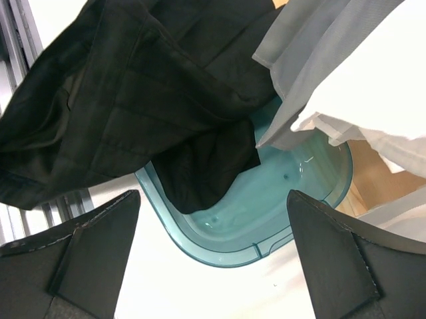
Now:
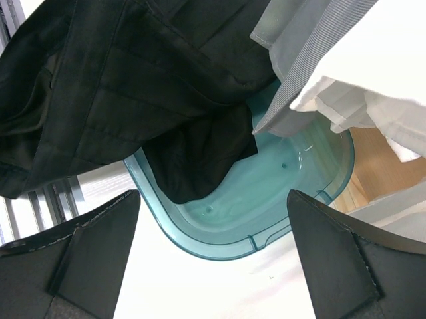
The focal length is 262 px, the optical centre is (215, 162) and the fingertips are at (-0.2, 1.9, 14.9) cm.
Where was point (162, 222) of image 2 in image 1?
[170, 230]
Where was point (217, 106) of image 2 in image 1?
[222, 121]
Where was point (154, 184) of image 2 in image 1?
[162, 195]
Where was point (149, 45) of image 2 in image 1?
[160, 68]
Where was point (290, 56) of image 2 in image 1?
[290, 76]
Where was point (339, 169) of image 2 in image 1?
[339, 179]
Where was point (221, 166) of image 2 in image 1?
[226, 177]
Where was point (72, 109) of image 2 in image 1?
[89, 126]
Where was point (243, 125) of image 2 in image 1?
[247, 139]
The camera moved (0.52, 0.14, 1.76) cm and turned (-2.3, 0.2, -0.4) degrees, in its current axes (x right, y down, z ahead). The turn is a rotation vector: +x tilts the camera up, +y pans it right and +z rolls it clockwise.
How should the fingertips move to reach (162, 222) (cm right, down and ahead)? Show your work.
Match in image 1: (170, 230)
Lens distortion: small
With the camera's turn undone = (170, 230) rotated by (2.3, -0.2, 0.4) degrees = (169, 219)
Shift in x = 169 - 162 = 7 px, too small to triangulate
Estimated depth ≈ 26.9 cm
Right of the camera = (x - centre x) × depth / focal length = (162 - 215) × 26.9 / 262 = -5.4 cm
Down from the camera = (y - centre y) × depth / focal length = (222 - 162) × 26.9 / 262 = 6.2 cm
Offset = (right, down, depth) - fingertips = (-5.4, 6.2, 26.9) - (-0.2, 1.9, 14.9) = (-5.2, 4.3, 12.0) cm
Between the fingers? no
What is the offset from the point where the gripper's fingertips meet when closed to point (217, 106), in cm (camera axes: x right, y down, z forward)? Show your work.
Match in image 1: (222, 121)
Lens distortion: small
With the camera's turn undone = (222, 121) rotated by (2.3, -0.2, 0.4) degrees = (221, 110)
Shift in x = 221 - 217 = 4 px, too small to triangulate
Estimated depth ≈ 31.4 cm
Right of the camera = (x - centre x) × depth / focal length = (217 - 215) × 31.4 / 262 = 0.2 cm
Down from the camera = (y - centre y) × depth / focal length = (106 - 162) × 31.4 / 262 = -6.7 cm
Offset = (right, down, depth) - fingertips = (0.2, -6.7, 31.4) - (-0.2, 1.9, 14.9) = (0.4, -8.6, 16.5) cm
Between the fingers? no
